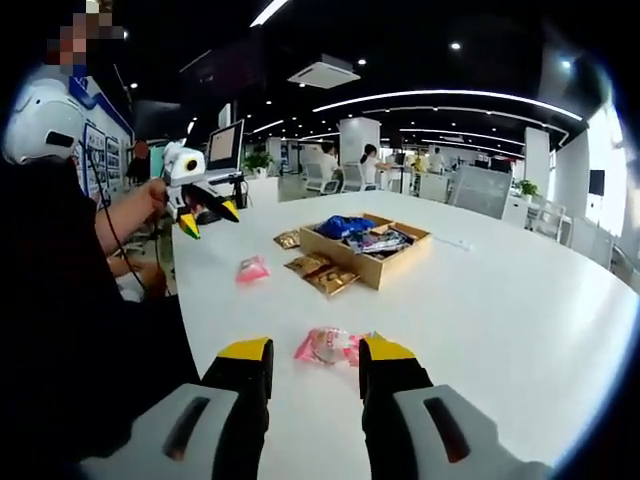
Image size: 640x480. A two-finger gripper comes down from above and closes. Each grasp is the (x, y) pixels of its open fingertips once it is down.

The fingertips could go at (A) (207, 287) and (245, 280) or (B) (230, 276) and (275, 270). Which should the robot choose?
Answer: B

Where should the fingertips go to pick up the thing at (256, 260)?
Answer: [[234, 276], [271, 270]]

